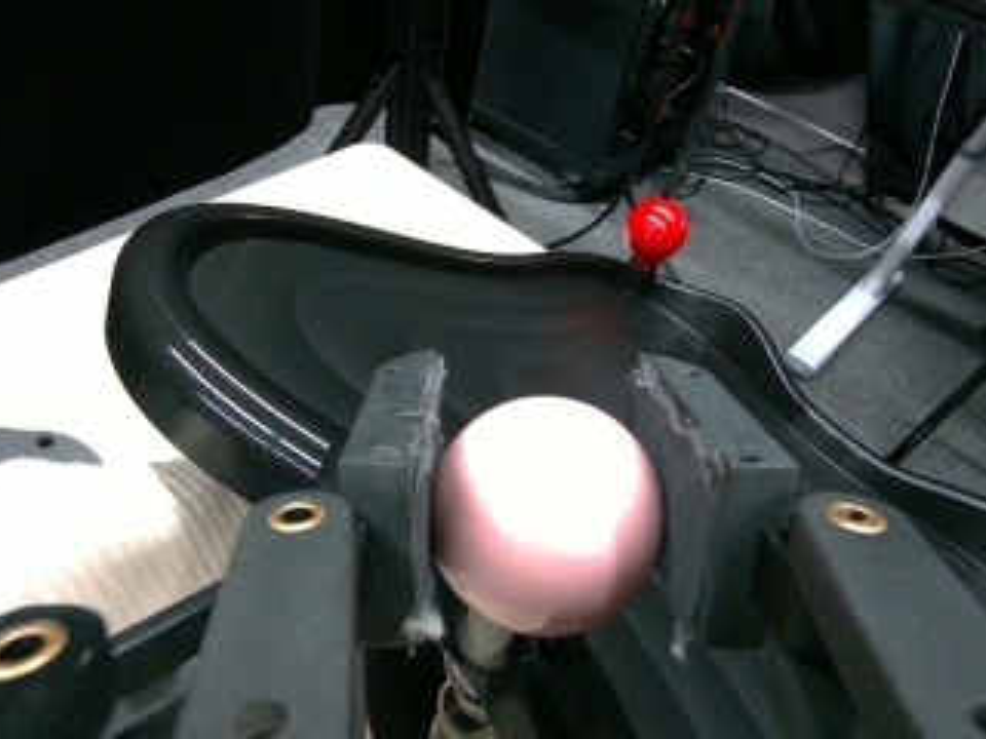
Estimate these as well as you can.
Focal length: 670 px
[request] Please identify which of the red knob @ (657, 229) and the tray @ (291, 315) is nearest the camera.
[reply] the tray
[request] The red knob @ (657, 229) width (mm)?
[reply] about 29 mm
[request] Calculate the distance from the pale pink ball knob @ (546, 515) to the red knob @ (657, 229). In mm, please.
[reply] about 272 mm
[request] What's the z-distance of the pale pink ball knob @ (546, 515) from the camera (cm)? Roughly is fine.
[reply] about 8 cm
